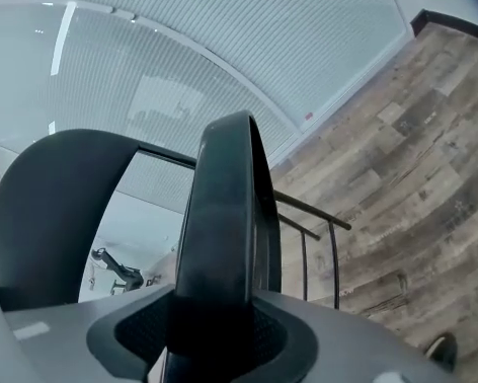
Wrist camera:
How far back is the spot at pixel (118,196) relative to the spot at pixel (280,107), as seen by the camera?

Around 23.4 centimetres, I think.

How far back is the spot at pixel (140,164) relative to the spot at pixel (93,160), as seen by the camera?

Around 81.6 centimetres, I think.

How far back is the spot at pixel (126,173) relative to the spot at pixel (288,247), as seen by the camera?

Around 18.4 centimetres, I think.

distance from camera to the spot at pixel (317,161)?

Its depth is about 91.2 centimetres.

